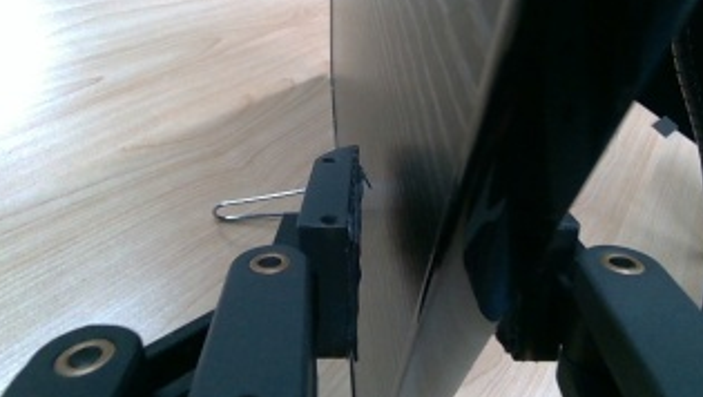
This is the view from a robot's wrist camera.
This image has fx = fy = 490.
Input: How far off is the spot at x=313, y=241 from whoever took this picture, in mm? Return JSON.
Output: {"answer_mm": 85}
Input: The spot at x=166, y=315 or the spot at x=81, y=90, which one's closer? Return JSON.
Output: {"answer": "spot at x=166, y=315"}
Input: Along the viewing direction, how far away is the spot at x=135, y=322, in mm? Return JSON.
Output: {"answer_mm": 226}
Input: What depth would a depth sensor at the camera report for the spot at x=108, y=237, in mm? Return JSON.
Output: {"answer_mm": 246}
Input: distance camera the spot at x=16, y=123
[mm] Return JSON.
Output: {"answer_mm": 267}
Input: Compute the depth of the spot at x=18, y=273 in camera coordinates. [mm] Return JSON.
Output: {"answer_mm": 222}
